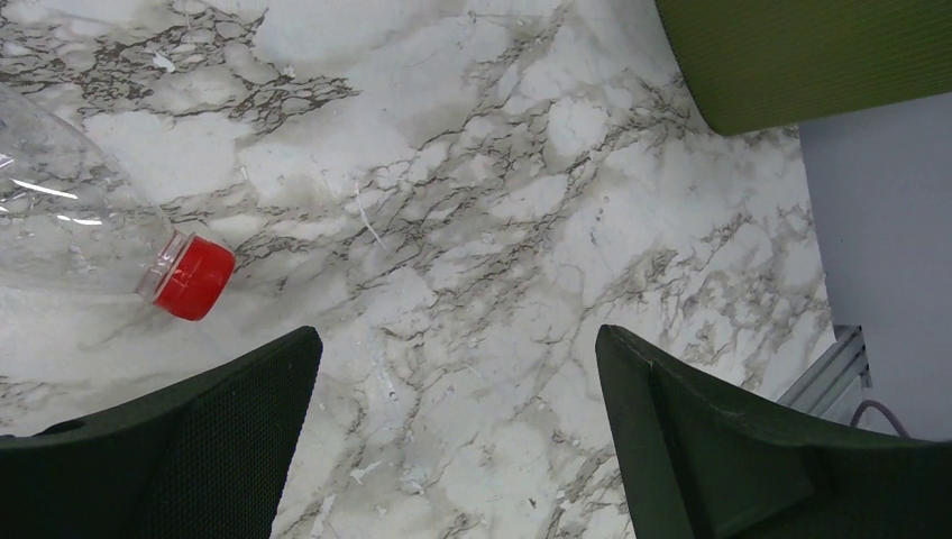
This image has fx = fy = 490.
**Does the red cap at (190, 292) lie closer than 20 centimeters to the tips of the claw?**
Yep.

